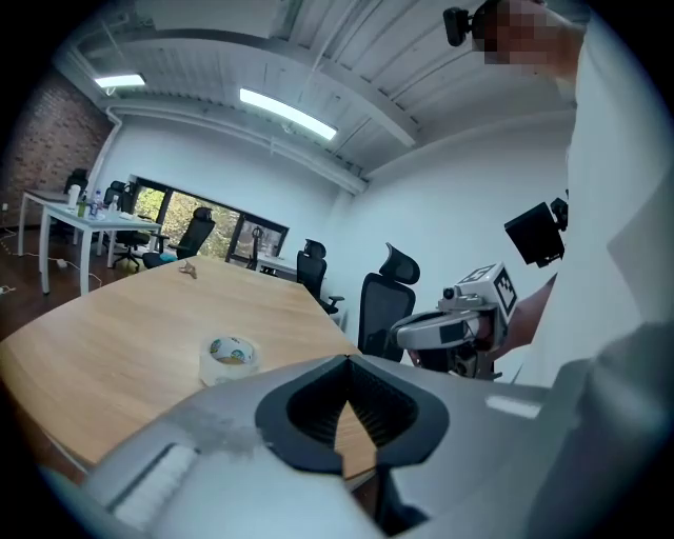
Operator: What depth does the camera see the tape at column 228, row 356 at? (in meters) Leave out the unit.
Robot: 0.216
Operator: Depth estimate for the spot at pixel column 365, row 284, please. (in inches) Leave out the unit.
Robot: 24.4
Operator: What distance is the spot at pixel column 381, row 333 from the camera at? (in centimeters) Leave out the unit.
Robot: 67.0
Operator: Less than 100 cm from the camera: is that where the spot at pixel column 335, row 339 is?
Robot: Yes.
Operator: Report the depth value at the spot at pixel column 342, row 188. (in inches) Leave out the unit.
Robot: 107.9
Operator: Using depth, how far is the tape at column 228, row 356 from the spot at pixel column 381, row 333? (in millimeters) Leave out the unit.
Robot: 600
